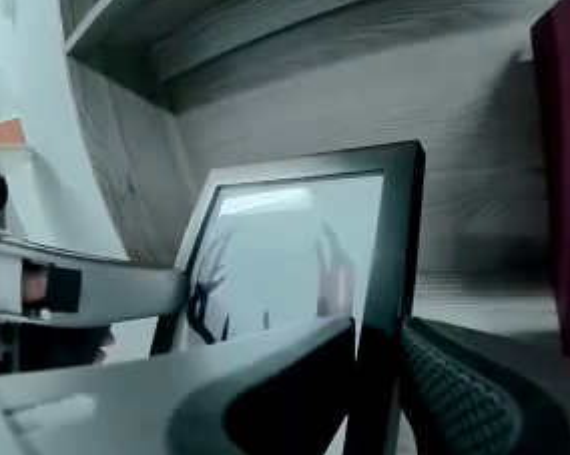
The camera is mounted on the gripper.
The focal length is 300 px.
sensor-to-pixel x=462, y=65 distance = 19.0 centimetres
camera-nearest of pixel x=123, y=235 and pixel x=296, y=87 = pixel x=296, y=87
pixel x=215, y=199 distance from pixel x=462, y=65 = 21.1 centimetres
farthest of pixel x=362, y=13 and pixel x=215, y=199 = pixel x=362, y=13
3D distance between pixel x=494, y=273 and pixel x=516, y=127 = 14.6 centimetres
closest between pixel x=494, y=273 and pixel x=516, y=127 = pixel x=516, y=127
